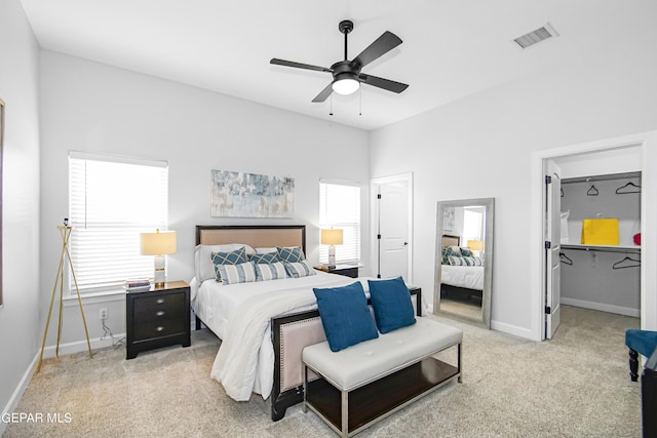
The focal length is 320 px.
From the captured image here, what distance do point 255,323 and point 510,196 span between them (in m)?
3.47

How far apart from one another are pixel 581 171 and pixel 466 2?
12.0ft

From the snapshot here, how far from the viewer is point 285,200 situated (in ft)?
16.1

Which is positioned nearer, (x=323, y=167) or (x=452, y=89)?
(x=452, y=89)

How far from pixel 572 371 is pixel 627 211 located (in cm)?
330

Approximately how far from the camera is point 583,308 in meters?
5.16

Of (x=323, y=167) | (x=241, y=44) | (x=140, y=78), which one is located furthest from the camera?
(x=323, y=167)

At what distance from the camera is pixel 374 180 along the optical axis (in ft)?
19.4

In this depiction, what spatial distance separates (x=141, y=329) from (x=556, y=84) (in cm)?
524

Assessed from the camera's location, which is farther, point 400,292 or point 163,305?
point 163,305

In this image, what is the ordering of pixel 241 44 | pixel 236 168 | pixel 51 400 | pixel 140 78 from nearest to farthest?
pixel 51 400, pixel 241 44, pixel 140 78, pixel 236 168

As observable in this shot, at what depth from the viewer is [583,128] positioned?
3.39 m

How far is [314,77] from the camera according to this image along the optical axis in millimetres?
3828

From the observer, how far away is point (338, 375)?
198 centimetres

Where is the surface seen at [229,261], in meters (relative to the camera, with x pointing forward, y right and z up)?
(3.81, -1.19, -0.50)

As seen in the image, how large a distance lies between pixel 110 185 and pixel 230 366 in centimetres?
262

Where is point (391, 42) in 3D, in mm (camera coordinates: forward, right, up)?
(2219, 440, 1232)

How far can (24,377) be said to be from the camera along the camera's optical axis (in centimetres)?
261

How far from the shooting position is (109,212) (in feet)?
11.8

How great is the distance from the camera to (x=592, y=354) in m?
3.32

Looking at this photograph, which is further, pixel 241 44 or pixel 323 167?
pixel 323 167

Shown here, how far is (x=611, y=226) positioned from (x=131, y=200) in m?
6.74

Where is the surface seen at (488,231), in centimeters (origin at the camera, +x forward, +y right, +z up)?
(422, 212, -16)
